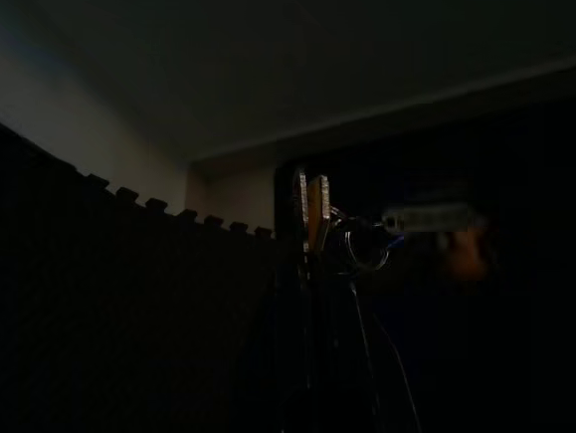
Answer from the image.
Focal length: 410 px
Could you estimate how far pixel (337, 78) is from the camera (inches)? Return JSON. Answer: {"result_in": 32.0}
From this vantage point, how far off is pixel (146, 169) (inches)? Return JSON. Answer: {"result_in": 34.4}
What is the depth value of pixel (96, 117) (inches)? Return JSON. Answer: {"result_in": 30.9}
Give the depth of pixel (234, 38) relative to the camera. [inches] Return JSON. Answer: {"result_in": 29.3}
In this picture, how far from the camera is pixel (528, 57) (inches)? Return JSON. Answer: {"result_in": 31.4}
how far away is pixel (307, 38) from the camera in this shot
[inches] Return JSON. Answer: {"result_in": 29.5}
the camera and pixel (388, 71) less than 10 in apart? Return JSON. Answer: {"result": false}
